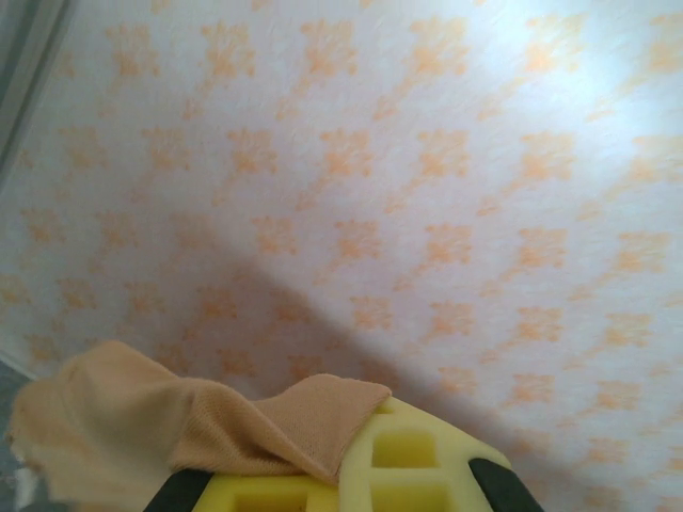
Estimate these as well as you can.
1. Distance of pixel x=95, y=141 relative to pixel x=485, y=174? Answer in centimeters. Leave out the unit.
40.1
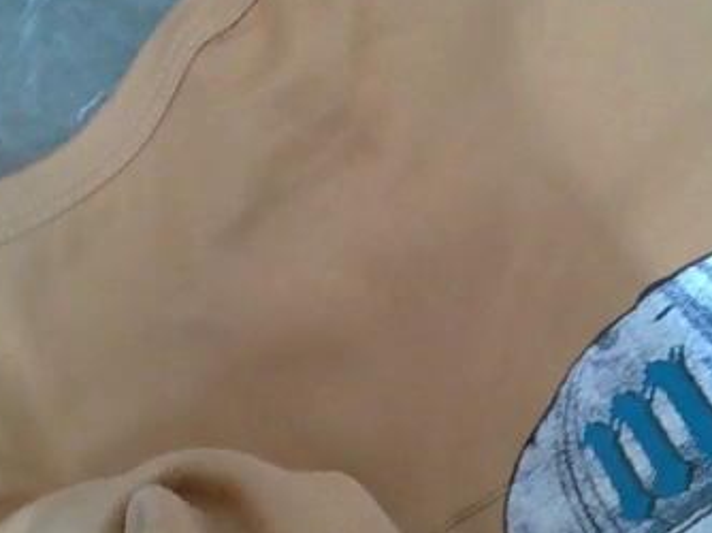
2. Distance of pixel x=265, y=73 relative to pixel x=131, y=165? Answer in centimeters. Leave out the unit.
3.8
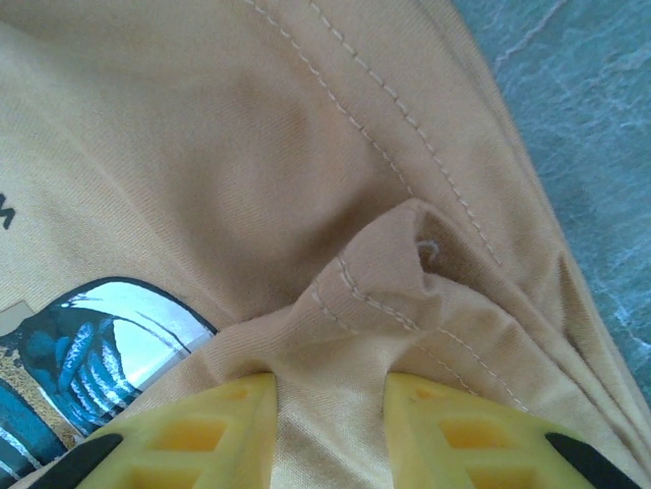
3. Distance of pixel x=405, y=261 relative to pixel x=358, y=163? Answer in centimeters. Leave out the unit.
2.0
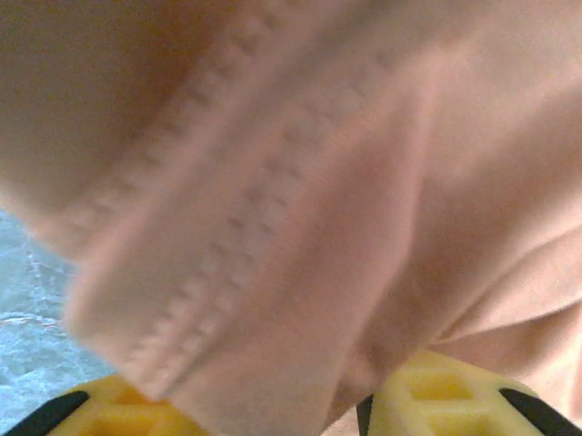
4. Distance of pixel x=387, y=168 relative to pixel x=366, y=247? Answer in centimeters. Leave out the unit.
1.9
